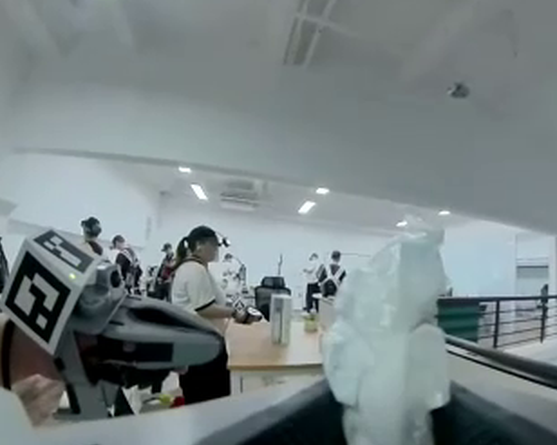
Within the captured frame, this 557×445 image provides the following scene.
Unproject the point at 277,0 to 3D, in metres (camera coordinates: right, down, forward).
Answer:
(-0.152, -1.856, 2.070)

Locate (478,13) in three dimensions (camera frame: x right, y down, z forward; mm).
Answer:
(1555, -1947, 1647)

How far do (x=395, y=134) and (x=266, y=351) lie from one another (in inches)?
100.25

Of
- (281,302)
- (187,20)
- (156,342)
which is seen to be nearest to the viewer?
(156,342)

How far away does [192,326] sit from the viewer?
0.29 m

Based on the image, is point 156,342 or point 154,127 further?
point 154,127

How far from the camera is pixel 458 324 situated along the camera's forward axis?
3.00 metres

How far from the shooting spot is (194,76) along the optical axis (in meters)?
2.78

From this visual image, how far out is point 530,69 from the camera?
72.72 inches

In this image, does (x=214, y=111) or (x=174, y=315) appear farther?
(x=214, y=111)

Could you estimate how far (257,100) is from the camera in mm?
2777

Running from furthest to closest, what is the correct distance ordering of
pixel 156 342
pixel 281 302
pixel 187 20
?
1. pixel 187 20
2. pixel 281 302
3. pixel 156 342

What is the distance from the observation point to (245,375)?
4.673 feet

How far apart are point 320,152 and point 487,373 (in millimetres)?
2480

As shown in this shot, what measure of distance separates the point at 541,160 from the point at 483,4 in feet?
9.50

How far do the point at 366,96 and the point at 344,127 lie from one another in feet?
1.57

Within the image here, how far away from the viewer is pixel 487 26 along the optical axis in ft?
5.64

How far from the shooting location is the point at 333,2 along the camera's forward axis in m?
1.93

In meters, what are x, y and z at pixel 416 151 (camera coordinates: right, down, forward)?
(1.539, -0.866, 2.828)

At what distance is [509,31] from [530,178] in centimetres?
240.4

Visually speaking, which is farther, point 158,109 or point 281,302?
point 158,109

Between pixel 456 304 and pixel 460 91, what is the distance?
9.008 ft

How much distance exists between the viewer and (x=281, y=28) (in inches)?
92.53
